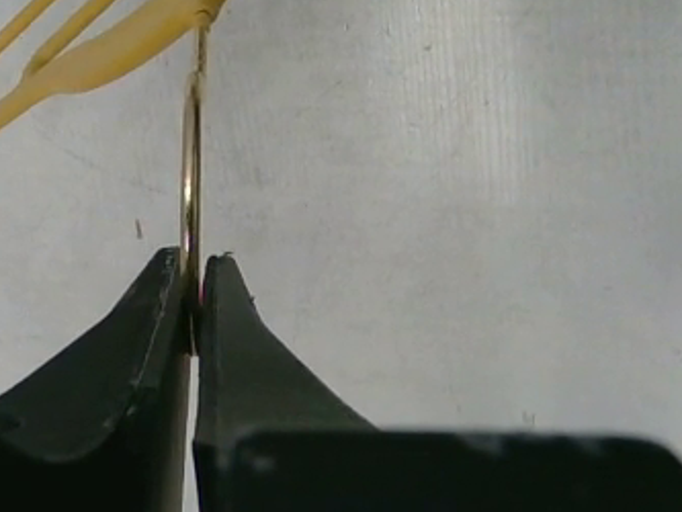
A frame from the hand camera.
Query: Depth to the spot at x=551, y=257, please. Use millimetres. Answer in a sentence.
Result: In this image, the depth of the spot at x=551, y=257 is roughly 400mm.
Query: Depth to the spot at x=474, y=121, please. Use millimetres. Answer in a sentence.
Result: In this image, the depth of the spot at x=474, y=121 is roughly 382mm.
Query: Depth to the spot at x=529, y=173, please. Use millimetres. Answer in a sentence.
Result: In this image, the depth of the spot at x=529, y=173 is roughly 386mm.
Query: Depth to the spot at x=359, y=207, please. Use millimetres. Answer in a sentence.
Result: In this image, the depth of the spot at x=359, y=207 is roughly 414mm.
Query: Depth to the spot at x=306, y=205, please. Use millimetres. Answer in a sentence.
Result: In this image, the depth of the spot at x=306, y=205 is roughly 422mm.
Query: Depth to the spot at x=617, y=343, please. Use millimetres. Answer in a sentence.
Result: In this image, the depth of the spot at x=617, y=343 is roughly 409mm.
